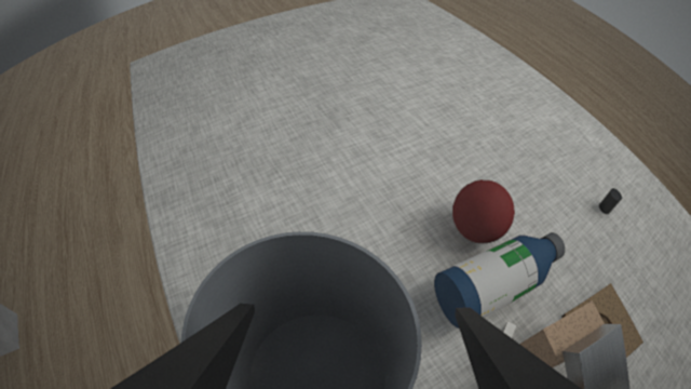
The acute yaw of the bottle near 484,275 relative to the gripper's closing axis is 24°.
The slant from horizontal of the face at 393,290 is 90°.
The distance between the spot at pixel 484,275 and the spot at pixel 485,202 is 7.3cm.
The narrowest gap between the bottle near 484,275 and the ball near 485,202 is 0.6cm.
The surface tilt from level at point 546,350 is 89°.
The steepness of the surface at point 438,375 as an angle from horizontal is 0°.
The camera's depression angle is 53°.
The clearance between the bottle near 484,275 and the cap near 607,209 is 13.4cm.
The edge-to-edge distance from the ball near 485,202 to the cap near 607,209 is 16.5cm.
